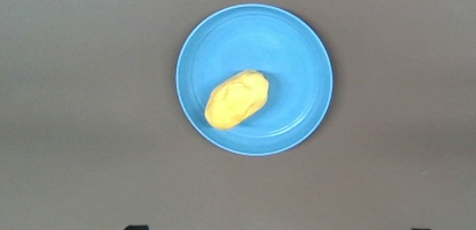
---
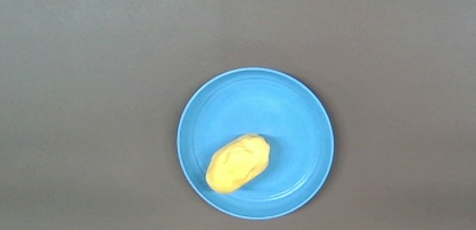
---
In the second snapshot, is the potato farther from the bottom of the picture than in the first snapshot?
no
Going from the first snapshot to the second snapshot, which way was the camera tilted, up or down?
up
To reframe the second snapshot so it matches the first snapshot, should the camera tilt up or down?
down
